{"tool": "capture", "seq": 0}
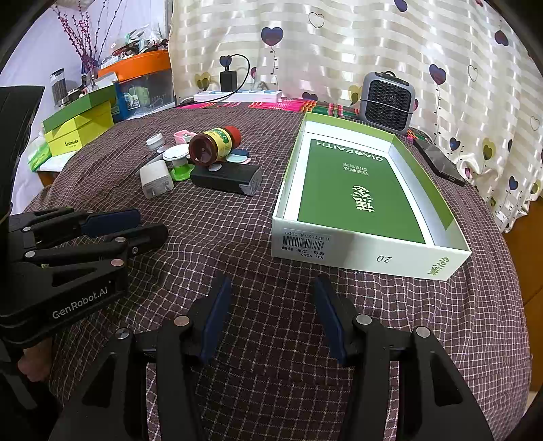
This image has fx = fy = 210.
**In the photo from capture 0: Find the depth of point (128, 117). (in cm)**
About 51.5 cm.

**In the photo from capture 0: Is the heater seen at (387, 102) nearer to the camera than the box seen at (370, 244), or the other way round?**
The box.

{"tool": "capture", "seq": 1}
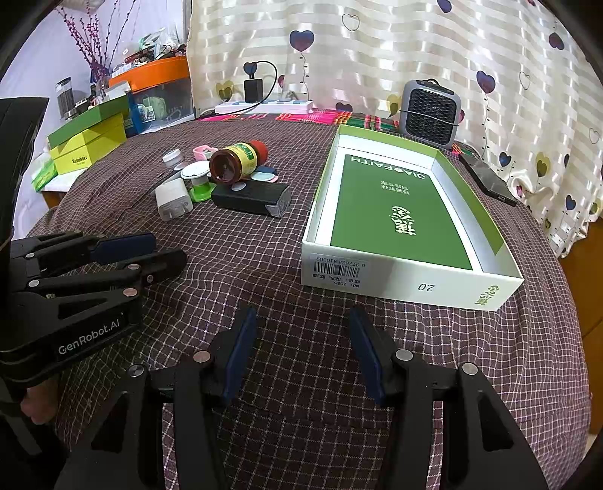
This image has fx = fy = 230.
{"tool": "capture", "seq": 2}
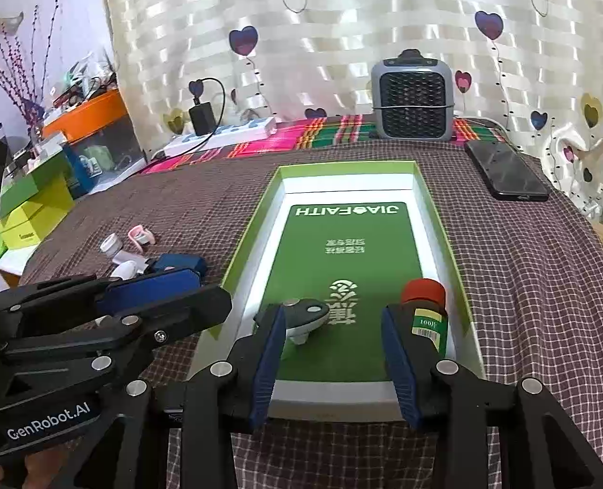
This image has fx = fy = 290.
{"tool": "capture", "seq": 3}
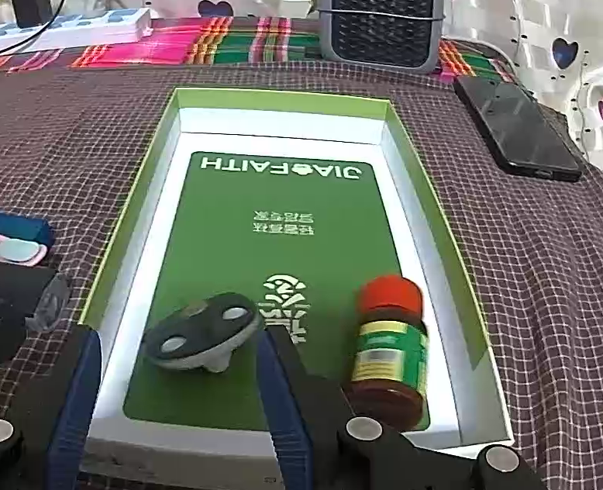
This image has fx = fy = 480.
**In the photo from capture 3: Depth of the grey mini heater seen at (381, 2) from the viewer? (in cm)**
About 38.7 cm.

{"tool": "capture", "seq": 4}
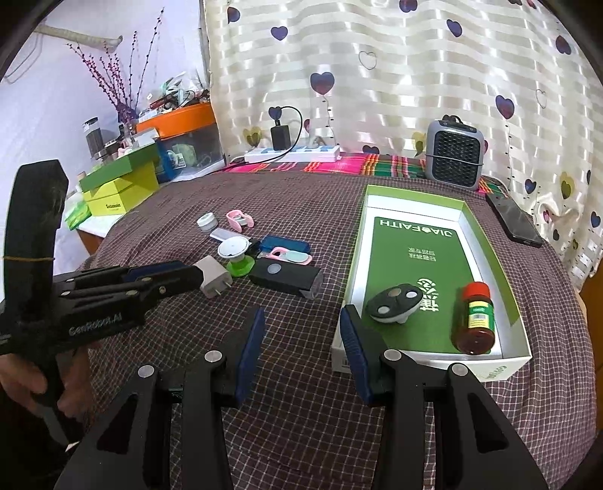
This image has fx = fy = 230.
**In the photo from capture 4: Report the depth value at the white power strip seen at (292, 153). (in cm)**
About 54.9 cm.

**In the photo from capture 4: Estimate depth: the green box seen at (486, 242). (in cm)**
About 18.8 cm.

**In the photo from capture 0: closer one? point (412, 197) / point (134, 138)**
Point (412, 197).

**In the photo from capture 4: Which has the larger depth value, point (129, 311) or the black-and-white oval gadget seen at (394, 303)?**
The black-and-white oval gadget seen at (394, 303).

